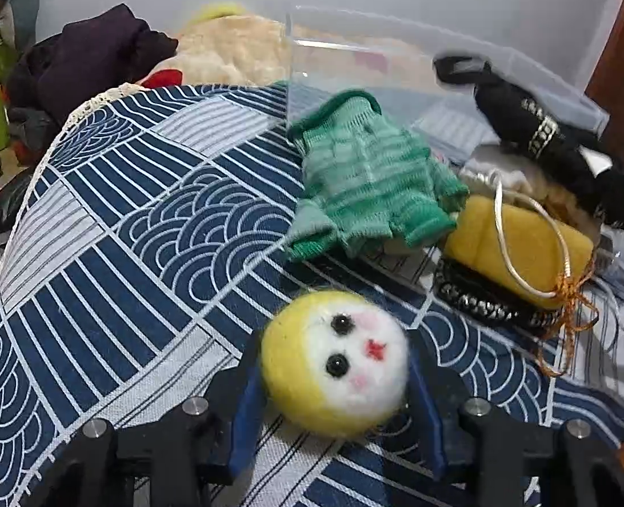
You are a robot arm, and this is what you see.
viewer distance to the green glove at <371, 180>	14.1 cm
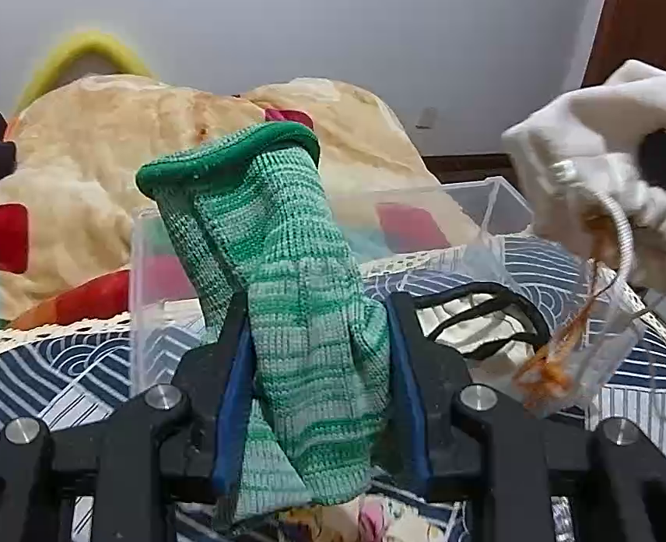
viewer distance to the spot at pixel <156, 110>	65.1 cm
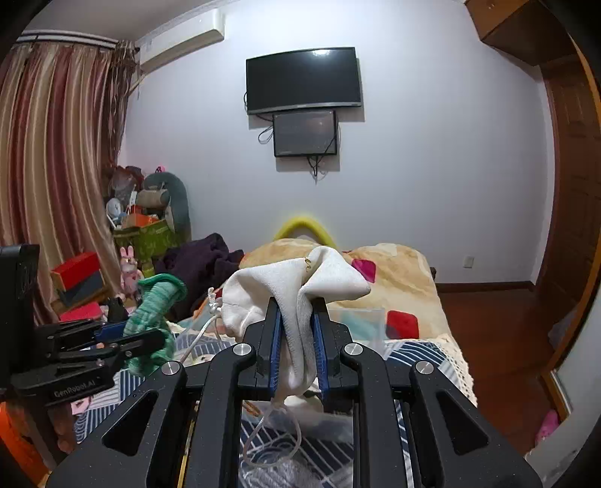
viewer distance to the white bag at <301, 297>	11.7 cm
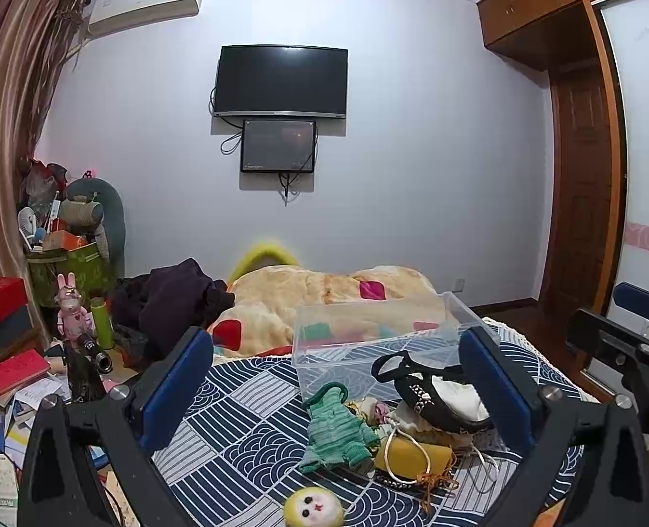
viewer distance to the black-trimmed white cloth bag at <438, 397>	23.8 cm
